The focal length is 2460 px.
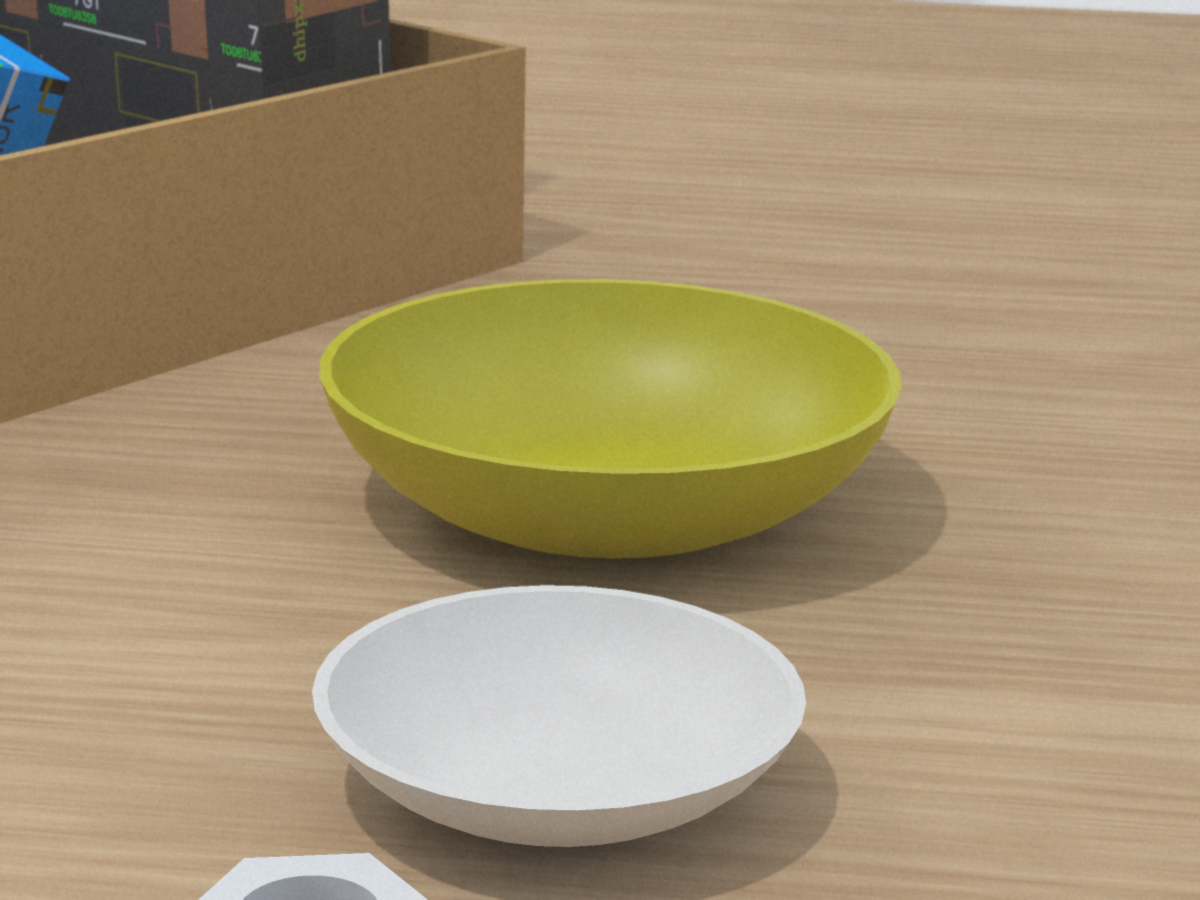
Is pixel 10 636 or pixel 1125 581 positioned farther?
pixel 1125 581

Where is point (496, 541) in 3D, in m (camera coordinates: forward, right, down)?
(0.625, -0.026, 0.023)

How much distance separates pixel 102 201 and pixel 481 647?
23.1 centimetres

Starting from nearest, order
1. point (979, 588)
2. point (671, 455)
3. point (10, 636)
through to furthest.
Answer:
point (10, 636) → point (979, 588) → point (671, 455)

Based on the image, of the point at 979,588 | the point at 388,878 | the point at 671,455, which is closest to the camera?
the point at 388,878

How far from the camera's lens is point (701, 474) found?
0.568 meters

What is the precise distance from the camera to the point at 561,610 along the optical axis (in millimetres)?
544

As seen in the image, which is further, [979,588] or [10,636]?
[979,588]

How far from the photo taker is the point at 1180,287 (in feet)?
2.764

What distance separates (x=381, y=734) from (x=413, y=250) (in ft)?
1.064

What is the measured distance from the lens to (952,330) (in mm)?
793

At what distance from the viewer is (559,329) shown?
0.699m

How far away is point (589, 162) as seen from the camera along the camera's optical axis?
98.0 cm

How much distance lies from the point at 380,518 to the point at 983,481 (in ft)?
0.542

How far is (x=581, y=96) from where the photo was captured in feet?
3.563

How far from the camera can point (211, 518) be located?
63.4 cm

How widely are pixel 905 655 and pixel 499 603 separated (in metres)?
0.098

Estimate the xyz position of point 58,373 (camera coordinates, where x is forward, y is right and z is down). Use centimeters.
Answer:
(70.6, -15.5, -2.2)

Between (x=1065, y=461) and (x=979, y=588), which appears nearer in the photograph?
(x=979, y=588)

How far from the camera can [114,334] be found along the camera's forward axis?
0.718m

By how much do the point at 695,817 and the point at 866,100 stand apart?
665 mm

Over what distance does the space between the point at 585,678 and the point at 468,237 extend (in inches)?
12.44

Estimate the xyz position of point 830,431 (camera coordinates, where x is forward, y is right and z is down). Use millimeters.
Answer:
(653, 61, -5)
